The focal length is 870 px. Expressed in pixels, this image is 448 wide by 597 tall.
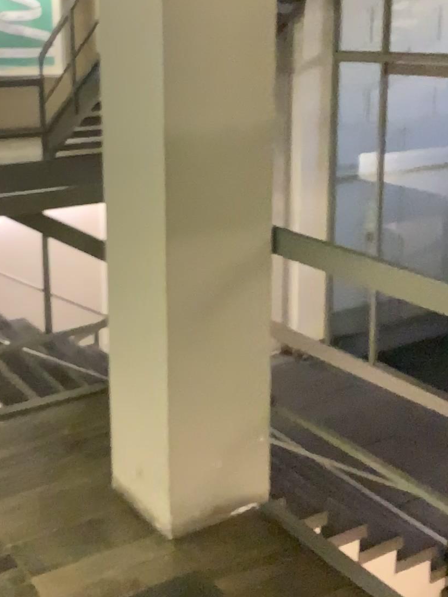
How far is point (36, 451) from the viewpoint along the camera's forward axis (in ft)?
10.3

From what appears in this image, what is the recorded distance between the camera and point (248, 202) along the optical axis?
2525 mm

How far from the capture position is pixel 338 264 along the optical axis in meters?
2.42

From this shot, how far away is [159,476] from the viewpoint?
2.69m

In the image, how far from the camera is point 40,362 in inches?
154

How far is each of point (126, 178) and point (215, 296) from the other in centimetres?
43

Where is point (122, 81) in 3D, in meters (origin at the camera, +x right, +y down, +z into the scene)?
(-0.29, -0.63, 2.45)

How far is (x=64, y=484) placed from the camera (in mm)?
2931

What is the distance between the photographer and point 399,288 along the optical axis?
228cm

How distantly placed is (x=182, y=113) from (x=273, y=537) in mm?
1274

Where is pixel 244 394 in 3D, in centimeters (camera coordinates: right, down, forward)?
(6, 29, 271)

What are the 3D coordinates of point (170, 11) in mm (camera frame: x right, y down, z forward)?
(-136, -749, 2214)

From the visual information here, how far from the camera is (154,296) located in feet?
8.20

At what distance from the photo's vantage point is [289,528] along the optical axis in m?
2.70
